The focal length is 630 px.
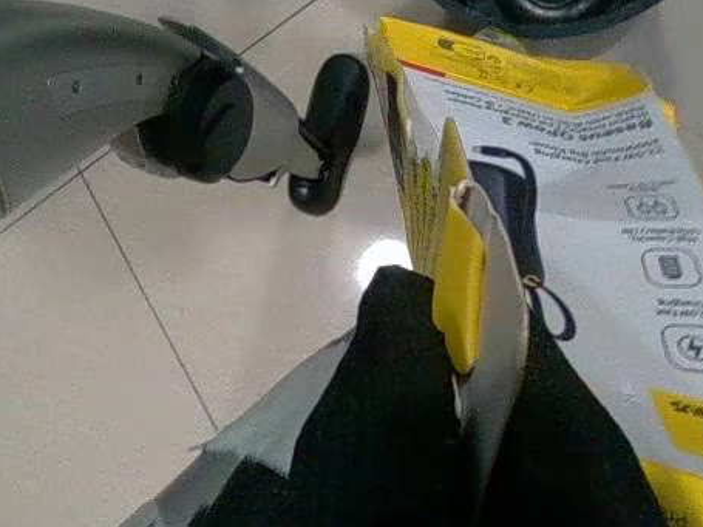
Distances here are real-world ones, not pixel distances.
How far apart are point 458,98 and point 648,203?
0.051 meters

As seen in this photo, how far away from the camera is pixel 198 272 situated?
772 mm

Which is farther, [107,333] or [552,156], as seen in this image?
[107,333]

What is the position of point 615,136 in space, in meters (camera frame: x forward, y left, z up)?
(0.153, -0.067, 0.032)

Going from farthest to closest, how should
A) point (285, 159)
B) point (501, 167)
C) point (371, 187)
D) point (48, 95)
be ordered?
point (371, 187) > point (285, 159) > point (48, 95) > point (501, 167)

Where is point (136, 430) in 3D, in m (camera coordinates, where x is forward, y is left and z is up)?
(0.837, 0.276, -0.215)

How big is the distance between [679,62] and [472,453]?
648 millimetres

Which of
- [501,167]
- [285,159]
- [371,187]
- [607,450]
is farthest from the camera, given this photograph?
[371,187]

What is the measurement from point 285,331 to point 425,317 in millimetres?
679

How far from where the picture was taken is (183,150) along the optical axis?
38.0 centimetres

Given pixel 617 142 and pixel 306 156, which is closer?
pixel 617 142

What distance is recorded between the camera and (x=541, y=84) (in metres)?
0.170

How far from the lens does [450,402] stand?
0.067 metres

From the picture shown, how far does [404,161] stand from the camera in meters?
0.138

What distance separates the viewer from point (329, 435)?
0.205ft

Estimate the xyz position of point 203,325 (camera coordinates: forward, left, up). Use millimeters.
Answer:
(782, 180, -75)

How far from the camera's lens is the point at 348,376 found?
6.8 cm

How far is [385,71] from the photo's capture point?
0.164 meters

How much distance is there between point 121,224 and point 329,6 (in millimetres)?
369

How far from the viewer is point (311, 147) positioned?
63.1cm

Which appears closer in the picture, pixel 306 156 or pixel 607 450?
pixel 607 450

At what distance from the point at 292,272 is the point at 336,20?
11.37 inches

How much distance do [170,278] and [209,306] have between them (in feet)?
0.200
